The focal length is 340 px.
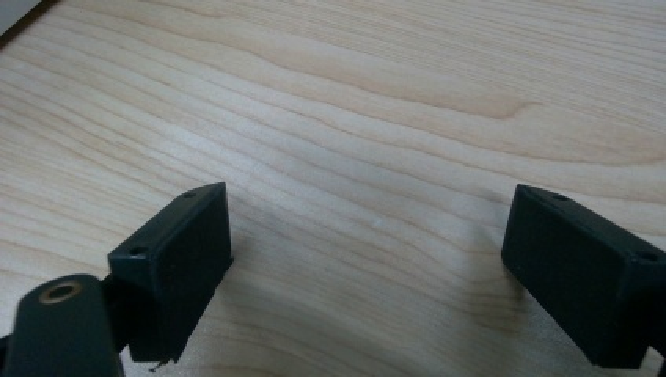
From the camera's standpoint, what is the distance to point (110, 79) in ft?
0.442

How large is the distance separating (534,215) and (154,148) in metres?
0.119

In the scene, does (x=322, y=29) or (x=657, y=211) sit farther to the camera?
(x=322, y=29)

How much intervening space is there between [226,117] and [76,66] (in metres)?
0.071

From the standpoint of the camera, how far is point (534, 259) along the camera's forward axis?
0.256 ft

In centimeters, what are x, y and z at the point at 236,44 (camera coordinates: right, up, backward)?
(-4.0, 6.0, -14.3)

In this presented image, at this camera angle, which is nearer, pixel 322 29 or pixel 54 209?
pixel 54 209

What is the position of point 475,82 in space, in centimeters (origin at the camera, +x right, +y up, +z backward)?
(5.6, 4.1, -13.3)

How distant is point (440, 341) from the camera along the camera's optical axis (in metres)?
0.091

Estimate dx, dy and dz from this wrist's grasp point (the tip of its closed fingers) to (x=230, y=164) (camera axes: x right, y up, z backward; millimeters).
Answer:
(-44, 15, -5)

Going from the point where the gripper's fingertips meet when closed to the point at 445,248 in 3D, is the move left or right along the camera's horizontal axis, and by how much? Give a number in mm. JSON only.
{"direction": "right", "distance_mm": 25}

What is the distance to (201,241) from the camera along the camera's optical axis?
0.075 metres

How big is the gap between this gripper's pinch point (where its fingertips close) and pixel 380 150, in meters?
0.022

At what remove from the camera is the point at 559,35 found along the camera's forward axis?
0.145 meters

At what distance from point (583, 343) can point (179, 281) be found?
8.0cm

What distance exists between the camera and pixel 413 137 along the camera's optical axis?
12.2cm

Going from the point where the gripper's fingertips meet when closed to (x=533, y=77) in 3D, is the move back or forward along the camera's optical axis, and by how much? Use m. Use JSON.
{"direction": "forward", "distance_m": 0.022}

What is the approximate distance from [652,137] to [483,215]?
73 mm

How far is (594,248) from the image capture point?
0.208ft

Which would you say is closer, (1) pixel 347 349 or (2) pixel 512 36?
(1) pixel 347 349

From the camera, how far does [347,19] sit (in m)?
0.150

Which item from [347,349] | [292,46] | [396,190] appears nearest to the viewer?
[347,349]

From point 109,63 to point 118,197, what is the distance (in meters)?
0.064

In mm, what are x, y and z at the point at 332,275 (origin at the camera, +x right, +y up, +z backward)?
(0, -26, -100)

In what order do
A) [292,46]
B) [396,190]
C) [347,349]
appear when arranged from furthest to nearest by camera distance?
[292,46], [396,190], [347,349]

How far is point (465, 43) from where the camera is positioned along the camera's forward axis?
5.63 inches

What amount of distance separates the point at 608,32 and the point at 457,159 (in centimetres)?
9.9
